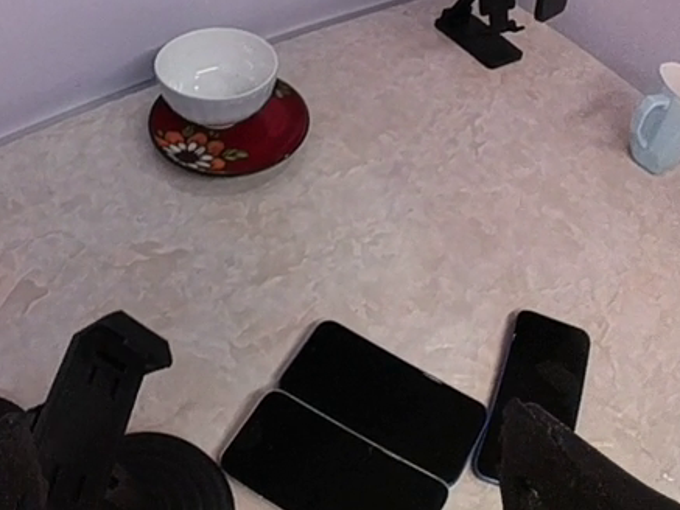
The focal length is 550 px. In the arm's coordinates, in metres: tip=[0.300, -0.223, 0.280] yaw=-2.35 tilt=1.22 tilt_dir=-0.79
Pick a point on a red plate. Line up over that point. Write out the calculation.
Red plate: pixel (249, 146)
Spot straight below the gripper: below the image
Error right in the image ≈ -0.008 m
Error up in the image ≈ 0.359 m
Image right, in the arm's axes = (cos(yaw), sin(yaw)) = (cos(-2.35), sin(-2.35)) = (-0.703, -0.711)
Image up, in the arm's axes = (-sin(yaw), cos(yaw)) = (0.711, -0.703)
Move = error right · image right + error up · image up = -0.008 · (-0.703, -0.711) + 0.359 · (0.711, -0.703) = (0.261, -0.247) m
Goal = tip + move = (0.300, -0.223) + (0.261, -0.247) = (0.561, -0.470) m
Distance to move = √(0.261² + (-0.247)²) = 0.359 m
Lined up before the move (within 0.02 m)? 0.359 ≥ 0.02, so no
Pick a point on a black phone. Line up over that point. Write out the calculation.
Black phone: pixel (543, 375)
Spot straight below the gripper: below the image
Error right in the image ≈ 0.219 m
Error up in the image ≈ 0.112 m
Image right, in the arm's axes = (cos(yaw), sin(yaw)) = (cos(-2.35), sin(-2.35)) = (-0.703, -0.711)
Image up, in the arm's axes = (-sin(yaw), cos(yaw)) = (0.711, -0.703)
Move = error right · image right + error up · image up = 0.219 · (-0.703, -0.711) + 0.112 · (0.711, -0.703) = (-0.074, -0.234) m
Goal = tip + move = (0.300, -0.223) + (-0.074, -0.234) = (0.226, -0.457) m
Distance to move = √((-0.074)² + (-0.234)²) = 0.245 m
Lined up before the move (within 0.02 m)? 0.245 ≥ 0.02, so no
